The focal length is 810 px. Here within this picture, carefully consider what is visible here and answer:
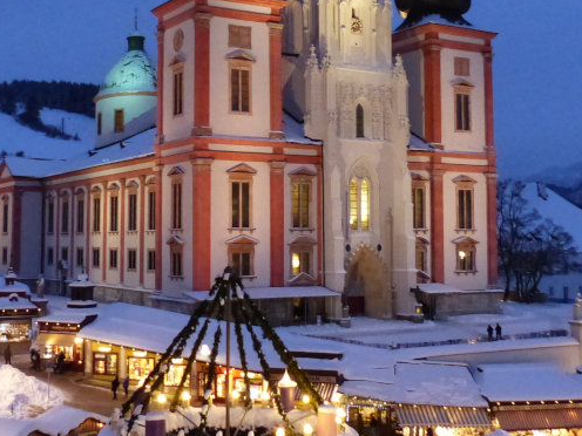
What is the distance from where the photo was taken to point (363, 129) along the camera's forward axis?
144 feet

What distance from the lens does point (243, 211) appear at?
40.8m

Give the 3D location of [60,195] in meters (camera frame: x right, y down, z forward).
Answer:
(-16.44, -1.67, 57.63)

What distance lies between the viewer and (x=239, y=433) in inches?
795

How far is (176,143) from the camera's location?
41.3m

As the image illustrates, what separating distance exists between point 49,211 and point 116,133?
8112mm

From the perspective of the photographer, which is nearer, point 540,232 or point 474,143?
point 474,143

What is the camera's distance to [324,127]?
42.6 metres

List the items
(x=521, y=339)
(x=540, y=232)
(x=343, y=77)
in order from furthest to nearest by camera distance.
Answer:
(x=540, y=232), (x=343, y=77), (x=521, y=339)

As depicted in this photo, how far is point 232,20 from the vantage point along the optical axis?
135ft

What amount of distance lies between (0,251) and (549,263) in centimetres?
4177

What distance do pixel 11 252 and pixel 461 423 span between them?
43408mm

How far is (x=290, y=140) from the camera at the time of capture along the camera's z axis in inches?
1649

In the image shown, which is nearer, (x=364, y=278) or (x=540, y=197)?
(x=364, y=278)

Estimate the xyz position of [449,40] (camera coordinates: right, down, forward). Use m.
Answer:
(9.40, -10.55, 47.95)

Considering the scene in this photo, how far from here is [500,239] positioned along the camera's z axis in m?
61.2

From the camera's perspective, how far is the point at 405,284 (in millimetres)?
43436

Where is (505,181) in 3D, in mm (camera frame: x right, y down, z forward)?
(17771, -3135, 68078)

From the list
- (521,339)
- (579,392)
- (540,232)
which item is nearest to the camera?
(579,392)

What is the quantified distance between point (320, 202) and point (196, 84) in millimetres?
8957

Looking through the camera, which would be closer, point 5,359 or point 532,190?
point 5,359

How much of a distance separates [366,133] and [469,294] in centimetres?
1097

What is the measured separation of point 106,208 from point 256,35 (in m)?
15.0
